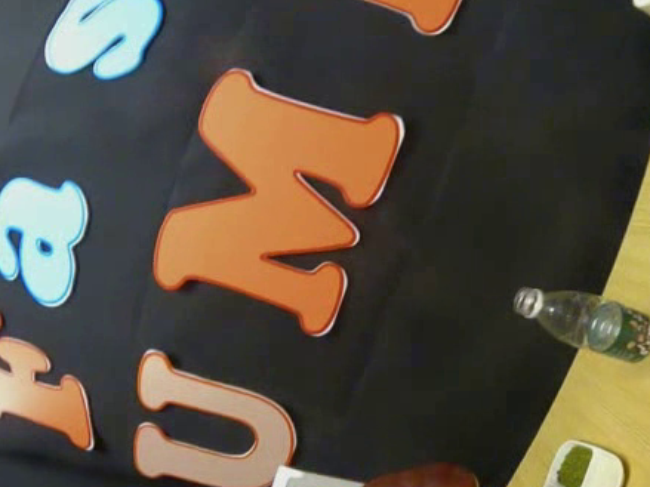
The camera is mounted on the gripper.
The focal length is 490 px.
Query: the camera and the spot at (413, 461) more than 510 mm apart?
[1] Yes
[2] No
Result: [1] Yes
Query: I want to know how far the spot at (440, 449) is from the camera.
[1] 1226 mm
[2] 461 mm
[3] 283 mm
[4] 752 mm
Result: [4] 752 mm
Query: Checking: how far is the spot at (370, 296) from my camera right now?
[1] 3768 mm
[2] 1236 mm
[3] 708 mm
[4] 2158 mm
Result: [3] 708 mm
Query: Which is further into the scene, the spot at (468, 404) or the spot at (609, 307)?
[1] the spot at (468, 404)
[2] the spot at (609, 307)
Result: [1] the spot at (468, 404)
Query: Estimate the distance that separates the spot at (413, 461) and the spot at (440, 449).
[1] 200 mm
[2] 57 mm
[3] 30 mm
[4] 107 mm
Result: [2] 57 mm
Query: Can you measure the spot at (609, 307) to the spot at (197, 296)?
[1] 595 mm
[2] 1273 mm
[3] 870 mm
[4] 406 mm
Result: [1] 595 mm
